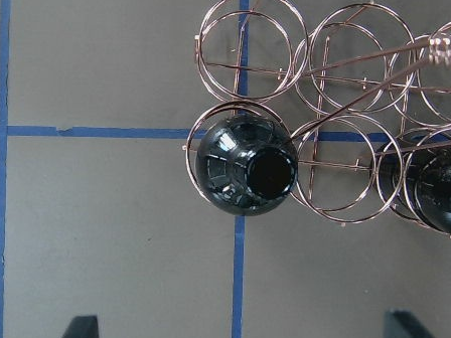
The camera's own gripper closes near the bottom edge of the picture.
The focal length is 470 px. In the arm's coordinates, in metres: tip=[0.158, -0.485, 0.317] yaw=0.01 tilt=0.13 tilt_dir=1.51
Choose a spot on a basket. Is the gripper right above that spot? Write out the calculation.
Basket: pixel (341, 91)
Where the gripper would land: (214, 220)
Gap right in the image ≈ 0.131 m
Gap up in the image ≈ 0.130 m
Image right, in the arm's axes = (cos(yaw), sin(yaw)) = (cos(0.01), sin(0.01)) = (1.000, 0.010)
Image up, in the arm's axes = (-sin(yaw), cos(yaw)) = (-0.010, 1.000)
Move = gap right × image right + gap up × image up = 0.131 × (1.000, 0.010) + 0.130 × (-0.010, 1.000) = (0.130, 0.131) m
Goal = tip + move = (0.158, -0.485) + (0.130, 0.131) = (0.288, -0.354) m
Length of the move = √(0.130² + 0.131²) = 0.185 m
Lined up (within 0.02 m)? 0.185 ≥ 0.02, so no
